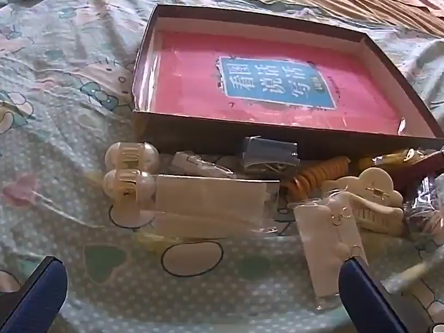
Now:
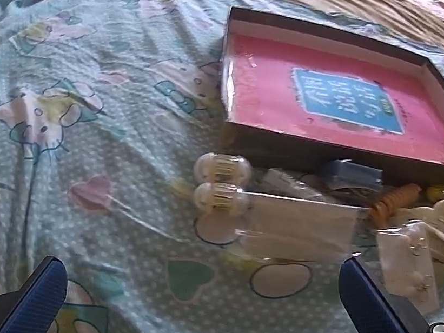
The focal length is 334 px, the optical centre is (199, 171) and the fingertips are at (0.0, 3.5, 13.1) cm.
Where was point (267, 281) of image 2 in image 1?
[178, 260]
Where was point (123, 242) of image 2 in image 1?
[45, 232]
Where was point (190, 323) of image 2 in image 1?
[107, 304]
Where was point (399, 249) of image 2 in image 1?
[319, 220]
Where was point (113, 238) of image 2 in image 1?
[37, 229]
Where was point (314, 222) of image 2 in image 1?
[220, 199]
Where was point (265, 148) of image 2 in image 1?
[179, 135]
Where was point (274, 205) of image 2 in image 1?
[178, 186]
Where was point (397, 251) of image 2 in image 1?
[317, 223]
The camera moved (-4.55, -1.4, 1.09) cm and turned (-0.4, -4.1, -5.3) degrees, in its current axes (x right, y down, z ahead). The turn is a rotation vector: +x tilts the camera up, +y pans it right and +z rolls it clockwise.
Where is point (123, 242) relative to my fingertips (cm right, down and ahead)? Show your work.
Same point in image 1: (45, 232)
Lens distortion: too large to triangulate
Depth ~ 21.0 cm
Right of the camera ~ -5.0 cm
Down from the camera ~ 4.6 cm
From the fingertips = (right, down, depth) - fingertips = (-5.0, 4.6, 21.0) - (0.0, 3.5, 13.1) = (-5.0, 1.1, 7.9) cm
Between the fingers? no
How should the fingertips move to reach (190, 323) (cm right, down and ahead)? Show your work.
Same point in image 1: (107, 304)
Lens distortion: too large to triangulate
Depth ~ 18.5 cm
Right of the camera ~ -0.6 cm
Down from the camera ~ 9.1 cm
From the fingertips = (right, down, depth) - fingertips = (-0.6, 9.1, 18.5) - (0.0, 3.5, 13.1) = (-0.6, 5.6, 5.4) cm
Between the fingers? no
